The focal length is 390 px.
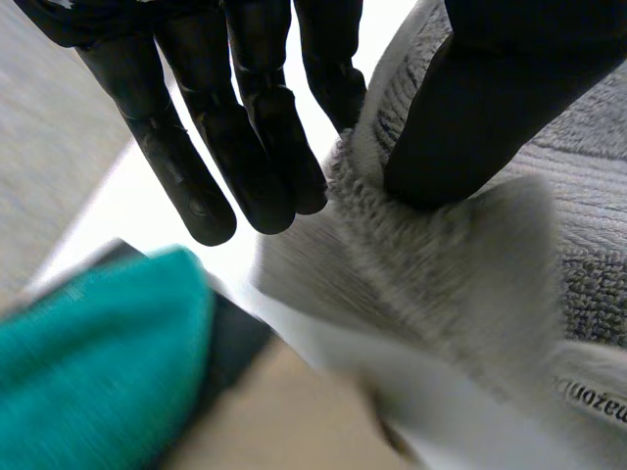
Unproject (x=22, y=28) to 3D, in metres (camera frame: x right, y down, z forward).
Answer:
(-0.385, -0.276, 0.504)

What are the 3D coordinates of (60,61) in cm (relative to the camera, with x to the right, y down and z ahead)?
(-35.7, -24.9, 53.5)

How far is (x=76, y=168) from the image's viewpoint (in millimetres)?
575

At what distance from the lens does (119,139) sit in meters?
0.60

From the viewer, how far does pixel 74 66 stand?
0.55 m

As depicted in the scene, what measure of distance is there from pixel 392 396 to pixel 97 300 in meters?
0.17

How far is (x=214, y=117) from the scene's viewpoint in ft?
0.42

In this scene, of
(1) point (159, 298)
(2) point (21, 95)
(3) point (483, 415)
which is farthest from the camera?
(2) point (21, 95)

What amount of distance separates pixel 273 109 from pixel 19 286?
602 mm

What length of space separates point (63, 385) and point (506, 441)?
0.19 meters

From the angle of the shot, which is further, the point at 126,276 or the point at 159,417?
the point at 126,276

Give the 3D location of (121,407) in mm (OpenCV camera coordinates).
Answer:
(-84, 74, 165)

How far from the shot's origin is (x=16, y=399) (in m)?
0.17

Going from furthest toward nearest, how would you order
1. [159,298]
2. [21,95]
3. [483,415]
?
[21,95] > [159,298] > [483,415]

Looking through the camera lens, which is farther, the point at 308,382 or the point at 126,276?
the point at 126,276

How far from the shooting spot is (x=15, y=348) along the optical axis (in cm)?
19.4

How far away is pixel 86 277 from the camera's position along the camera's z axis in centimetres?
27.0

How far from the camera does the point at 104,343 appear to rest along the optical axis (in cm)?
20.5

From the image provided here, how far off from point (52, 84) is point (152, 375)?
53.9cm

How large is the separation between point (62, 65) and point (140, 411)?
56.6 centimetres

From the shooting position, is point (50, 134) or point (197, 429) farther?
point (50, 134)

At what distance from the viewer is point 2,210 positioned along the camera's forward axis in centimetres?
52.7

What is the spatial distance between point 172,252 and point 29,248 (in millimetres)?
437
